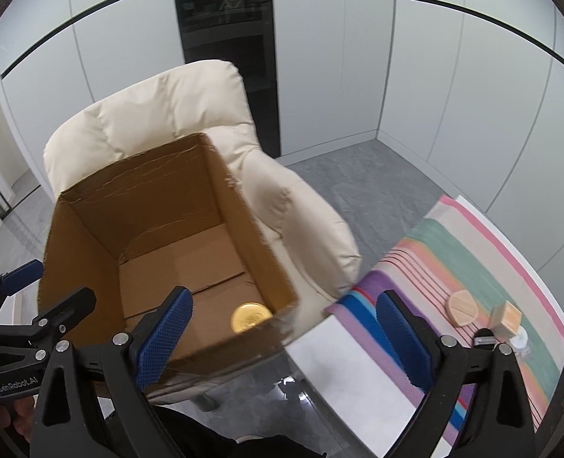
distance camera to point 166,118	0.441 m
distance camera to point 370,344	0.289 m
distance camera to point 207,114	0.450 m
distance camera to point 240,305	0.375 m
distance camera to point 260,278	0.309 m
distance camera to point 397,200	1.099 m
